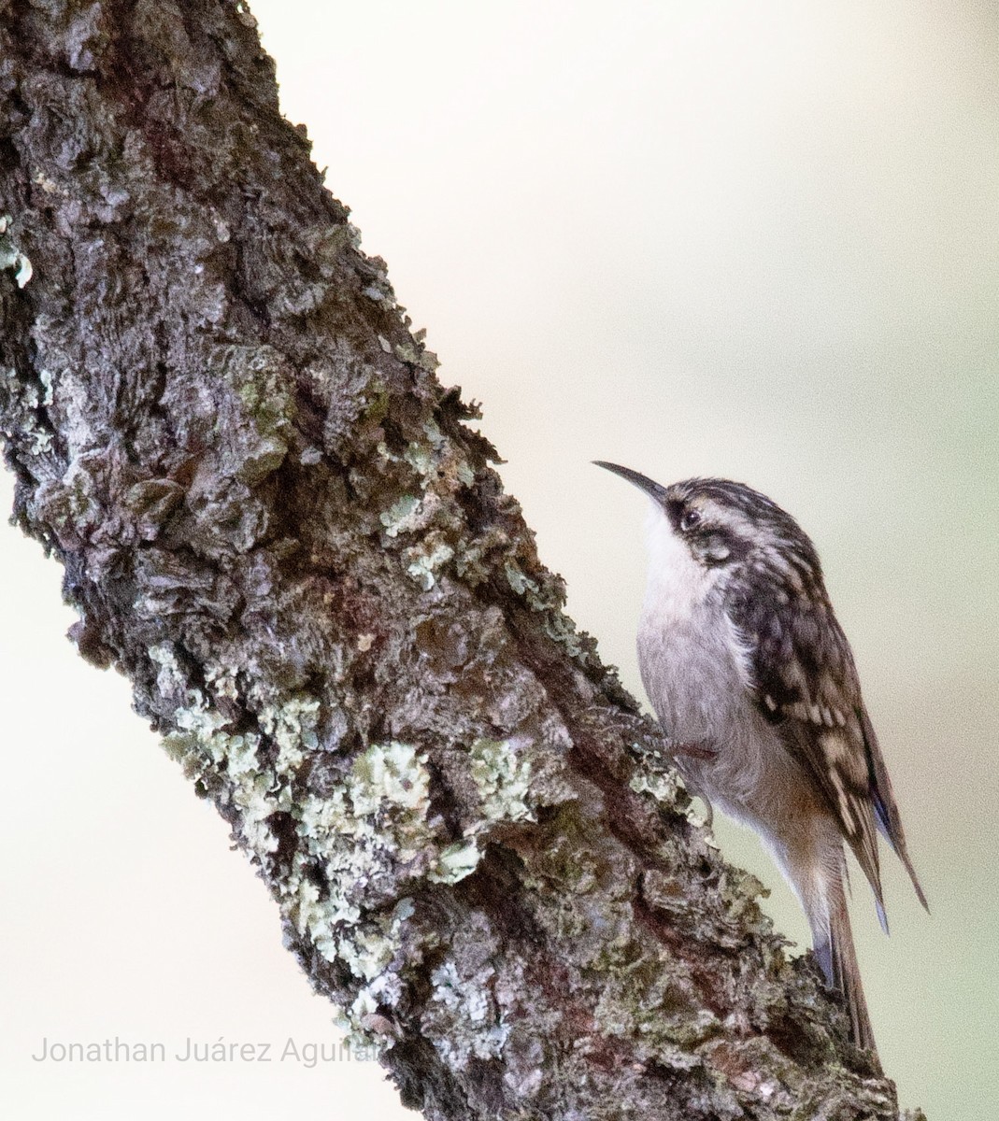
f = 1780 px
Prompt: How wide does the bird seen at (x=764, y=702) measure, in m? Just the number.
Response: 0.039

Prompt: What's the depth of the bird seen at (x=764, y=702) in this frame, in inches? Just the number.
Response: 13.6

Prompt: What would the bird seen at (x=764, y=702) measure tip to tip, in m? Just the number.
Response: 0.120

